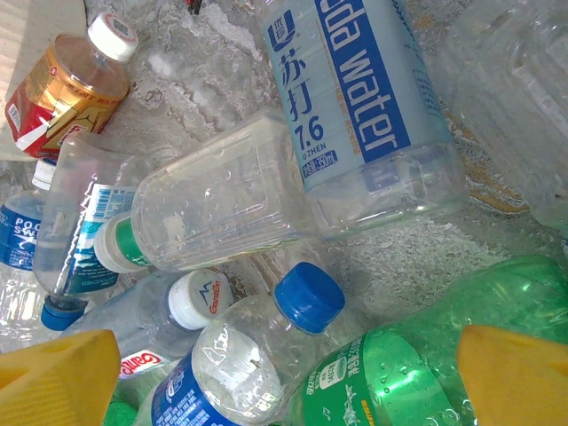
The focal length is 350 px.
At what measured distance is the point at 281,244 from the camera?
6.54 inches

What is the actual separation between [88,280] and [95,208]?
0.06 m

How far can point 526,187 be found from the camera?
10.0 cm

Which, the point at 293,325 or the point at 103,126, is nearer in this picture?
the point at 293,325

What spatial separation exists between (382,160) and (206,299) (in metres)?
0.13

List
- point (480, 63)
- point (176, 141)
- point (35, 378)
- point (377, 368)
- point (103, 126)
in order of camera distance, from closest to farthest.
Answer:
point (35, 378) < point (480, 63) < point (377, 368) < point (176, 141) < point (103, 126)

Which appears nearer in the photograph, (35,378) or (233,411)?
(35,378)

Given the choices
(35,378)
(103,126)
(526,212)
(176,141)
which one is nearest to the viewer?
(35,378)

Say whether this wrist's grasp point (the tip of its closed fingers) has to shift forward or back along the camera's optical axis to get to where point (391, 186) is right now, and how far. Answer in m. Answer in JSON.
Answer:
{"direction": "forward", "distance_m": 0.021}

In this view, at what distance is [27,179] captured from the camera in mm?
401

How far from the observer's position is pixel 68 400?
0.07 metres

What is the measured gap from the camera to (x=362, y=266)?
0.581ft

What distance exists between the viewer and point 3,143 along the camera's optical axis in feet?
1.07

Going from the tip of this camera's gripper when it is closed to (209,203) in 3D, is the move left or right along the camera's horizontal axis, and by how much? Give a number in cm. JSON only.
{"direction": "left", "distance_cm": 3.6}

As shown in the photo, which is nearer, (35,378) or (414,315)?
(35,378)

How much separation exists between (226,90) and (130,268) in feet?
0.44

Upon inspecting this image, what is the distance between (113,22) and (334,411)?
0.28m

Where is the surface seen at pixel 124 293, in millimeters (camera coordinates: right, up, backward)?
(-101, -50, -216)

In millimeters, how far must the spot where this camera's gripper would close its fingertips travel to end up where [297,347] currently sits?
74

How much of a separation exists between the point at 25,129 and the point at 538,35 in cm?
32.9

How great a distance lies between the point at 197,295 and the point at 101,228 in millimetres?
91

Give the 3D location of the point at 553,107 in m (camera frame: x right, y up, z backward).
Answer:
(0.068, 0.027, -0.087)

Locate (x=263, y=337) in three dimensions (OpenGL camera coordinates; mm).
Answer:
(-10, -57, -159)

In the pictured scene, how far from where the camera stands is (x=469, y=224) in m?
0.15

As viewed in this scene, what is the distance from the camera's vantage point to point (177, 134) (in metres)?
0.26

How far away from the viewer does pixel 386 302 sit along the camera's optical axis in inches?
6.70

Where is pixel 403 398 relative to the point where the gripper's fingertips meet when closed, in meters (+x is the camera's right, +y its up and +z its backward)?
(0.037, -0.024, -0.016)
